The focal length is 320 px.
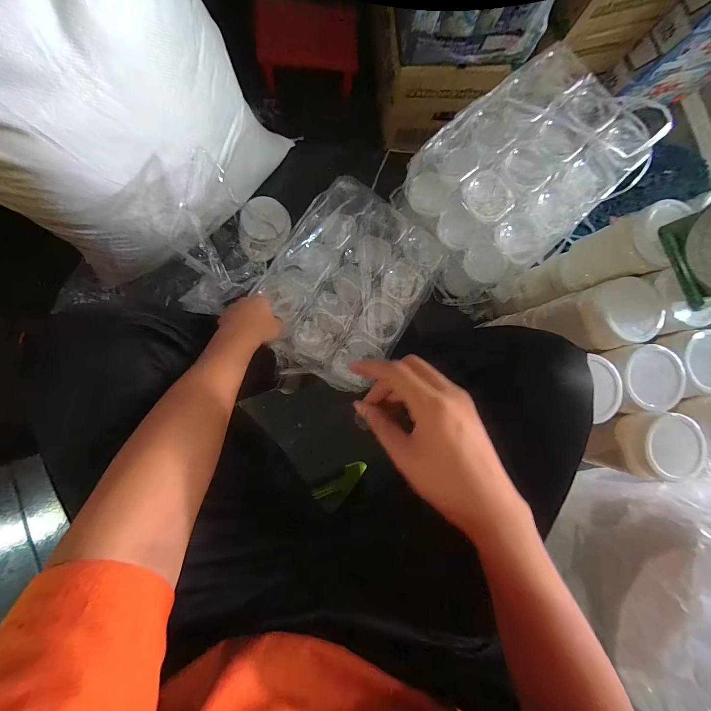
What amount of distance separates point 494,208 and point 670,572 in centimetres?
58.6

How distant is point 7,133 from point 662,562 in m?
0.926

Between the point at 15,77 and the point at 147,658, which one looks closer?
the point at 147,658

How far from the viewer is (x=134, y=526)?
0.197 meters

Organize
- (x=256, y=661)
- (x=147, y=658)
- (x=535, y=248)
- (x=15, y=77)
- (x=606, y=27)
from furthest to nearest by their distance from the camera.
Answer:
(x=606, y=27) → (x=535, y=248) → (x=15, y=77) → (x=256, y=661) → (x=147, y=658)

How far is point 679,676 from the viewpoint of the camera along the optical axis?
0.389 metres

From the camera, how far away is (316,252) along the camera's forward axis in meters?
0.638

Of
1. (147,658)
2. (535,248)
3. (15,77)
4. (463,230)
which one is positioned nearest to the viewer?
(147,658)

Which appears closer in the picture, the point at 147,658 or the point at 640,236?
the point at 147,658

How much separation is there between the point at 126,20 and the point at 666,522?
0.915 meters

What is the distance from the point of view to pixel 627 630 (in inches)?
16.17

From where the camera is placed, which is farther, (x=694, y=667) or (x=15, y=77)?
(x=694, y=667)

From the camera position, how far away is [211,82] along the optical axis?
0.517 meters

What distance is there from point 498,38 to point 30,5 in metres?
0.703

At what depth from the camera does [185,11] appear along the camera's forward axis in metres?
0.446

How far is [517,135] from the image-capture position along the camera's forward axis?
0.600 m

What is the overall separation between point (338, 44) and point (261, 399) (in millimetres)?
874

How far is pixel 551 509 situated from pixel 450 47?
800 millimetres

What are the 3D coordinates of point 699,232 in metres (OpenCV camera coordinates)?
(0.450, -0.161, 0.412)

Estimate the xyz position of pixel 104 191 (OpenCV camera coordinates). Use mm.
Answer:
(-356, -232, 447)

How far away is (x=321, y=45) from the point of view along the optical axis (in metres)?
0.761

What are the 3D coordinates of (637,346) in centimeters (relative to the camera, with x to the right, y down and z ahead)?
(39.0, -1.2, 43.6)

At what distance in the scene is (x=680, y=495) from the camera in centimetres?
43.3
